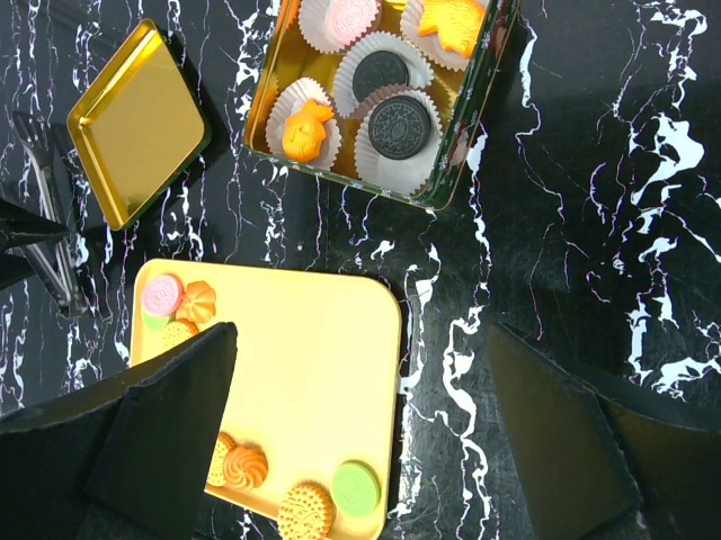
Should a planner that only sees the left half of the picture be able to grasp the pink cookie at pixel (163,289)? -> Yes
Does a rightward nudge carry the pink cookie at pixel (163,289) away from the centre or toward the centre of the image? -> Toward the centre
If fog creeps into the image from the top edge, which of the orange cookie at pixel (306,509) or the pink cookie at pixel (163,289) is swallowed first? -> The pink cookie
